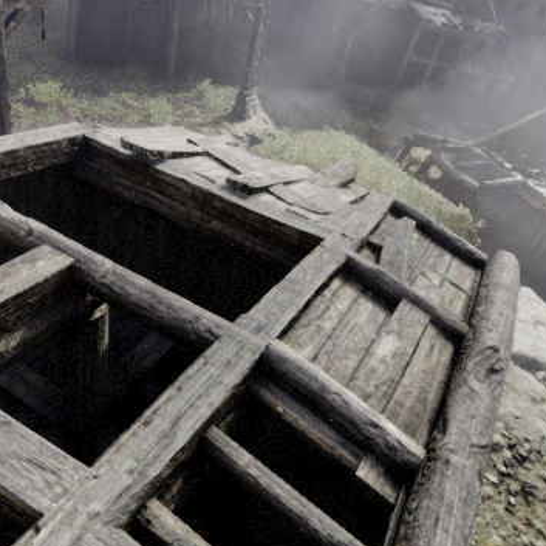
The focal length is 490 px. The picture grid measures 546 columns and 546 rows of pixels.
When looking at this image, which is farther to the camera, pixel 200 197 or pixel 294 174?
pixel 294 174

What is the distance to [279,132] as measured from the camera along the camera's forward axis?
23.8m

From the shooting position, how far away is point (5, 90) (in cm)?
1005

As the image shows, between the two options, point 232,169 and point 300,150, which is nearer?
point 232,169

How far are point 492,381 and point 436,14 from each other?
36622mm

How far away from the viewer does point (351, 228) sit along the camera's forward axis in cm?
693

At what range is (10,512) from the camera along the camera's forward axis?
10.6 ft

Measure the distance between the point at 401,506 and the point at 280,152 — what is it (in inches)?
692

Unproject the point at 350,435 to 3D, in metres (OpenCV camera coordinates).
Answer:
(0.70, 1.47, 4.50)

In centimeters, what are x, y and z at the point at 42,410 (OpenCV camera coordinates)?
(-328, 196, 704)

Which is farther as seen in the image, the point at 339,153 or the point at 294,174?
the point at 339,153

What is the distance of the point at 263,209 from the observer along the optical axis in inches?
271

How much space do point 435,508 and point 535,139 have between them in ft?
106

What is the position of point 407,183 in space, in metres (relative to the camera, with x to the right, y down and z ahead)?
(5.47, -3.66, 20.13)

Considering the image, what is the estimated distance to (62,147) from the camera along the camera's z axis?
7.47 metres

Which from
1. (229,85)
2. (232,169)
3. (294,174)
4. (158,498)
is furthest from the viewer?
(229,85)

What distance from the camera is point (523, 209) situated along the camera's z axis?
2541 centimetres

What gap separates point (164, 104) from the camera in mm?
22466

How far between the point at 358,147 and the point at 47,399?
18248 millimetres

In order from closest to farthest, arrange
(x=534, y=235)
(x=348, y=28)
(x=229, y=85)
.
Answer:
(x=534, y=235), (x=229, y=85), (x=348, y=28)

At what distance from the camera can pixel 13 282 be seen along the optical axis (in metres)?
4.60

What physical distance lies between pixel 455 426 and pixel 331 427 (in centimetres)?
114

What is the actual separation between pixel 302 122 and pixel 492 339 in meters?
27.8
